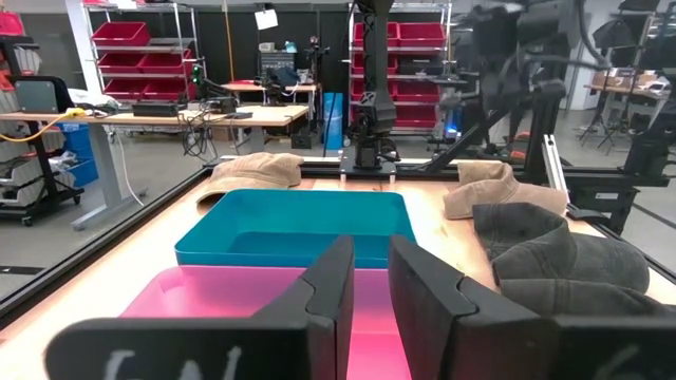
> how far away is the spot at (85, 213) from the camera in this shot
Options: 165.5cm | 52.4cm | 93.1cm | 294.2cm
294.2cm
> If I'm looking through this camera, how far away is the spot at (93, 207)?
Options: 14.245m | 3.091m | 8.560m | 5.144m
3.091m
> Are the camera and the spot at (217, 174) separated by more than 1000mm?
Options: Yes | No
No
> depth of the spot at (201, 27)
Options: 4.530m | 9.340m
4.530m
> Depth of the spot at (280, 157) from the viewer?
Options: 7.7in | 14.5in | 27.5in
27.5in
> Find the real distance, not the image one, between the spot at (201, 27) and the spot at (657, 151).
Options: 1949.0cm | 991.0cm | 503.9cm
503.9cm
